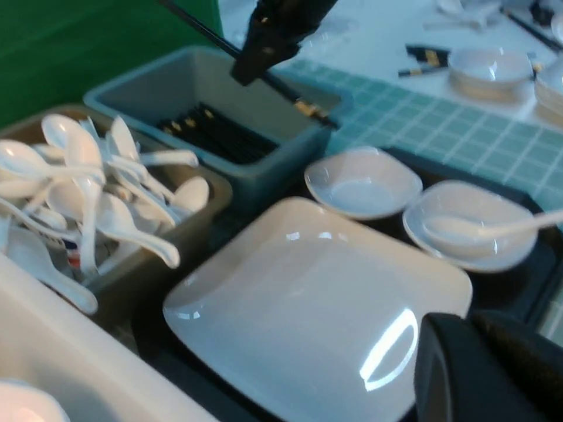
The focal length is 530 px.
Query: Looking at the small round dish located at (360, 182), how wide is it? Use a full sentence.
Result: Width-wise, the small round dish located at (360, 182) comes in at 126 mm.
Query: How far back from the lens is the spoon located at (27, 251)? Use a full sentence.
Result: The z-distance from the camera to the spoon located at (27, 251) is 488 mm.
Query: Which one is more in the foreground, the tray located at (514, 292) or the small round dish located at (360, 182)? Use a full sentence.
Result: Comparing the tray located at (514, 292) and the small round dish located at (360, 182), the smaller distance from the camera belongs to the tray.
